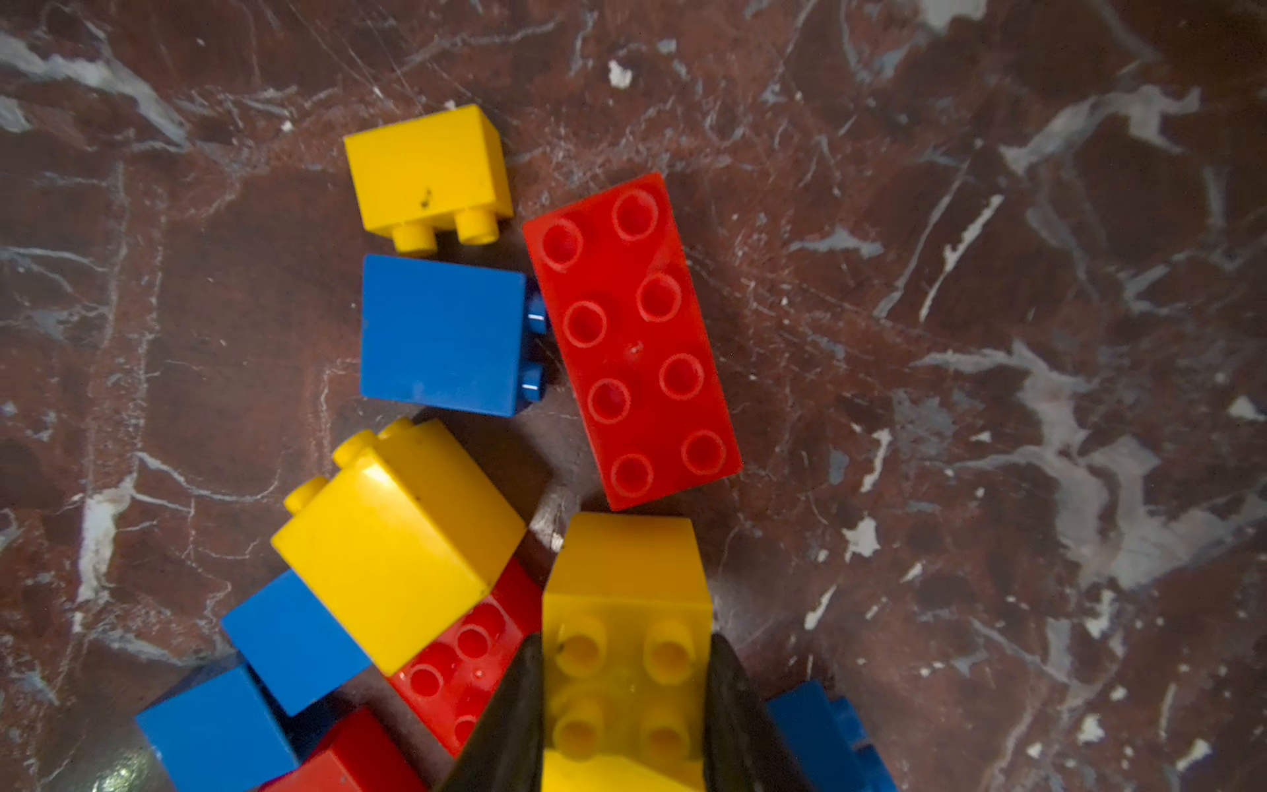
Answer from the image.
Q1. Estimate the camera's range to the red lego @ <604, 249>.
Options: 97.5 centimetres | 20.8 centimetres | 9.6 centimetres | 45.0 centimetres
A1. 9.6 centimetres

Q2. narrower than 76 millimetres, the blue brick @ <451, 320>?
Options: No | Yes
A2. Yes

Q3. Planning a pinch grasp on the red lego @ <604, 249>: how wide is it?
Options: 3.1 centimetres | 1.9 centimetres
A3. 3.1 centimetres

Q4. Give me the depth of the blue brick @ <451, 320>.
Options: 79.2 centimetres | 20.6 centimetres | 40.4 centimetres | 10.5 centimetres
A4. 10.5 centimetres

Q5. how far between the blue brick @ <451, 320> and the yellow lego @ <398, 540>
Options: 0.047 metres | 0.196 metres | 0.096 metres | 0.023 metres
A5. 0.047 metres

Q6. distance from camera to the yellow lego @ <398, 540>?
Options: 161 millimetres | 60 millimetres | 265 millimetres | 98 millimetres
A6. 98 millimetres

